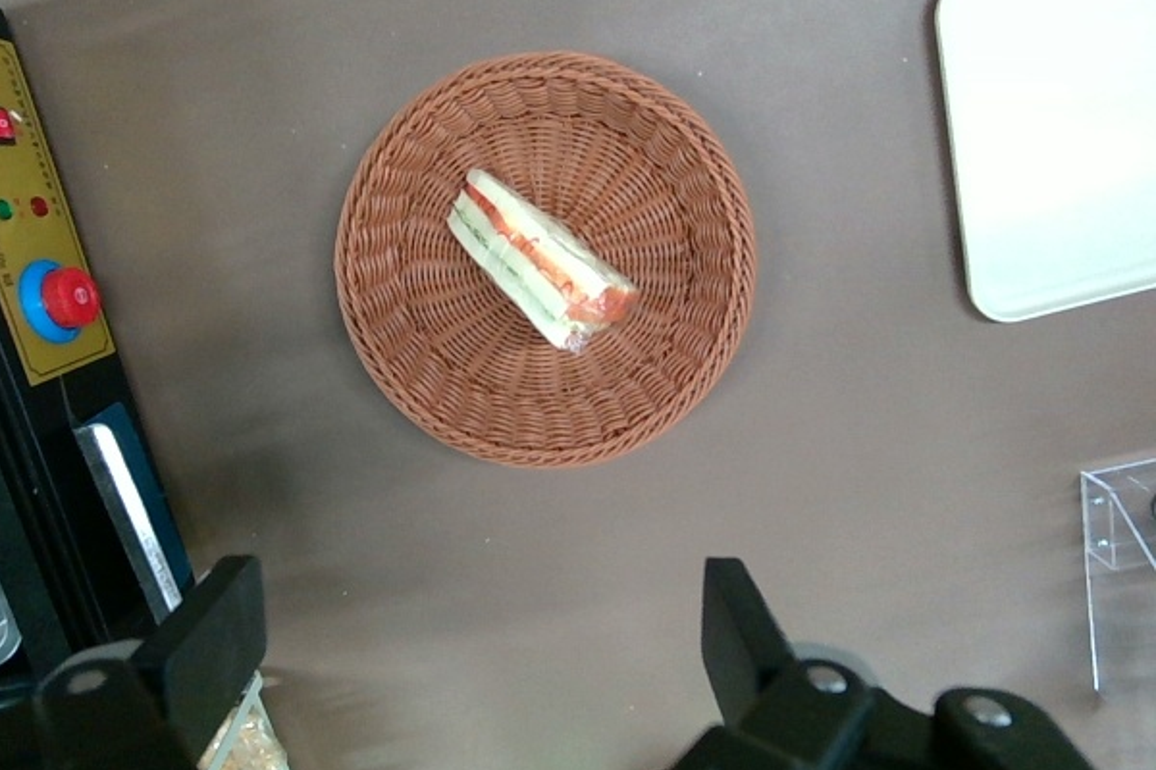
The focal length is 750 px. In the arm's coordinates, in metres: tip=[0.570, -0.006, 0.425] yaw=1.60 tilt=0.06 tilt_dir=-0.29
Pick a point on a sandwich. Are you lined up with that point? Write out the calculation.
Sandwich: pixel (540, 258)
Spot straight below the gripper: (531, 303)
Offset right in the picture ≈ 0.006 m
Offset up in the picture ≈ 0.028 m
Picture right, in the arm's axes = (cos(yaw), sin(yaw)) = (cos(1.60), sin(1.60)) = (-0.029, 1.000)
Picture up, in the arm's axes = (-sin(yaw), cos(yaw)) = (-1.000, -0.029)
Move = offset right × picture right + offset up × picture up = 0.006 × (-0.029, 1.000) + 0.028 × (-1.000, -0.029) = (-0.028, 0.005) m
New position = tip + move = (0.570, -0.006) + (-0.028, 0.005) = (0.542, -0.001) m
Distance to move = √((-0.028)² + 0.005²) = 0.028 m
Lined up (within 0.02 m)? 0.028 ≥ 0.02, so no
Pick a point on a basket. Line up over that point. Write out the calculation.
Basket: pixel (403, 360)
Spot straight below the gripper: (531, 303)
Offset right in the picture ≈ -0.099 m
Offset up in the picture ≈ -0.056 m
Picture right, in the arm's axes = (cos(yaw), sin(yaw)) = (cos(1.60), sin(1.60)) = (-0.029, 1.000)
Picture up, in the arm's axes = (-sin(yaw), cos(yaw)) = (-1.000, -0.029)
Move = offset right × picture right + offset up × picture up = -0.099 × (-0.029, 1.000) + (-0.056) × (-1.000, -0.029) = (0.059, -0.097) m
New position = tip + move = (0.570, -0.006) + (0.059, -0.097) = (0.629, -0.103) m
Distance to move = √(0.059² + (-0.097)²) = 0.114 m
Lined up to begin with (within 0.02 m)? 0.114 ≥ 0.02, so no
